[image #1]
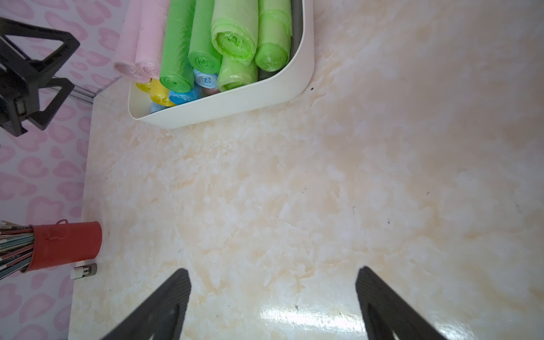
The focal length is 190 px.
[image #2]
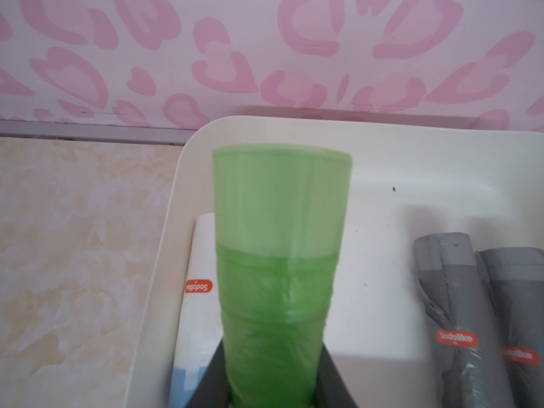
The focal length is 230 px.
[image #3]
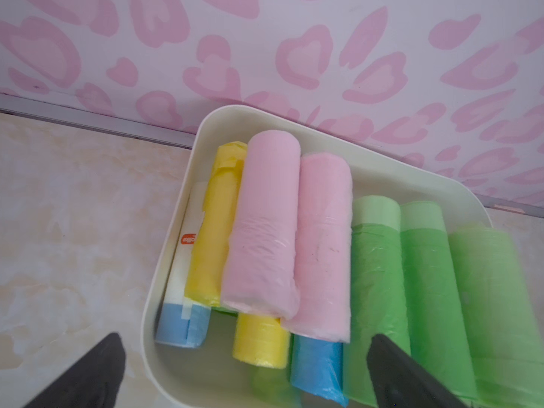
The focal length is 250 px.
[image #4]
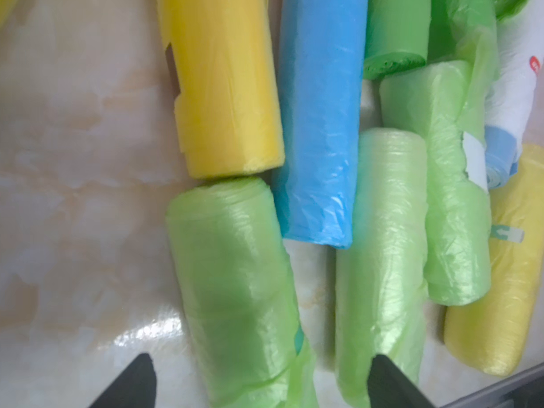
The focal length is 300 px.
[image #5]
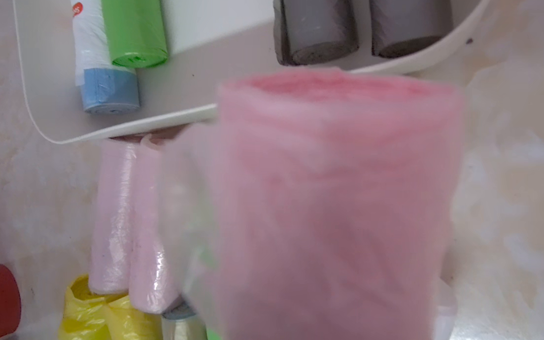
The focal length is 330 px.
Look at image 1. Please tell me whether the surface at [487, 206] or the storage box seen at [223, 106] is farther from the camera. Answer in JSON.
{"result": "storage box seen at [223, 106]"}

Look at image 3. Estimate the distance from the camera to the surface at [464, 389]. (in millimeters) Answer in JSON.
{"result_mm": 191}

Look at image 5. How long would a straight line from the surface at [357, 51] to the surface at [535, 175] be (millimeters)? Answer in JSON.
{"result_mm": 129}

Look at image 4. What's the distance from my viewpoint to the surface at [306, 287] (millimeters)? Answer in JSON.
{"result_mm": 182}

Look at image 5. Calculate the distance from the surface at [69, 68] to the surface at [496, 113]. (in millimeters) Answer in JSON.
{"result_mm": 351}

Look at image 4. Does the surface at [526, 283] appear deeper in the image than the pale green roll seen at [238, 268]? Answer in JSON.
{"result": true}

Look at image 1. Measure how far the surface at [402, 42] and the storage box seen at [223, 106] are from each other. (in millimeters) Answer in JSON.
{"result_mm": 255}

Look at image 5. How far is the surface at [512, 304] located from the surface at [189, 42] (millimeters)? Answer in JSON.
{"result_mm": 307}

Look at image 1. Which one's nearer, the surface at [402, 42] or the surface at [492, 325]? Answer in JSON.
{"result": "surface at [492, 325]"}

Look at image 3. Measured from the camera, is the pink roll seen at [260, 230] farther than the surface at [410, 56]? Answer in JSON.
{"result": false}

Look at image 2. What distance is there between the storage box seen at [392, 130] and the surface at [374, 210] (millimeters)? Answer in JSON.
{"result_mm": 82}

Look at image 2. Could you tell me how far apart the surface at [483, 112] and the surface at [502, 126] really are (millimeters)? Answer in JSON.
{"result_mm": 40}

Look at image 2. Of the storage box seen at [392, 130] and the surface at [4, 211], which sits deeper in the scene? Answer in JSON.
{"result": "surface at [4, 211]"}

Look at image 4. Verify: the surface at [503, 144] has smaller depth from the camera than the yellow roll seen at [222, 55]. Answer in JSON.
{"result": false}

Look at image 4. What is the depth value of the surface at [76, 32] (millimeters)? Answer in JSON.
{"result_mm": 124}

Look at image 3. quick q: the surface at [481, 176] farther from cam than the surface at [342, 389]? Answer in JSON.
{"result": true}

